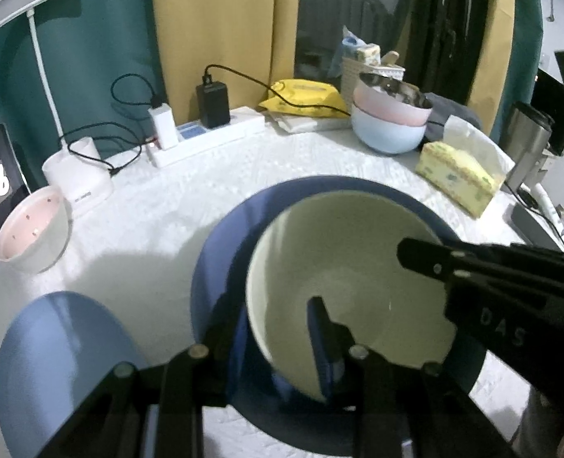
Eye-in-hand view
Question: hey which is further back, pixel x=365, y=118 or pixel x=305, y=456
Answer in a sentence.
Answer: Of pixel x=365, y=118 and pixel x=305, y=456, the one farther from the camera is pixel x=365, y=118.

Question: hey which is further back, pixel x=64, y=166 or pixel x=175, y=297
Answer in a sentence.
Answer: Of pixel x=64, y=166 and pixel x=175, y=297, the one farther from the camera is pixel x=64, y=166.

Question: hey which is further back, pixel x=396, y=160 or the cream round bowl at x=344, y=281
Answer in a sentence.
Answer: Of pixel x=396, y=160 and the cream round bowl at x=344, y=281, the one farther from the camera is pixel x=396, y=160.

Question: Tell me how far into the scene pixel x=372, y=264 sits, measured from the camera. Report lengths in centimeters. Answer in a sentence.
Answer: From the viewpoint of this photo, pixel x=372, y=264 is 16.7 cm away.

Question: What's the straight distance from the cream round bowl at x=344, y=281 over to pixel x=372, y=264? Report lengths in centimeters. Answer in a sentence.
Answer: The distance separating the cream round bowl at x=344, y=281 and pixel x=372, y=264 is roughly 2.3 cm.

Question: Range to pixel x=305, y=259? Report lengths in centimeters. Answer in a sentence.
Answer: Measured from the camera, pixel x=305, y=259 is 16.5 cm away.

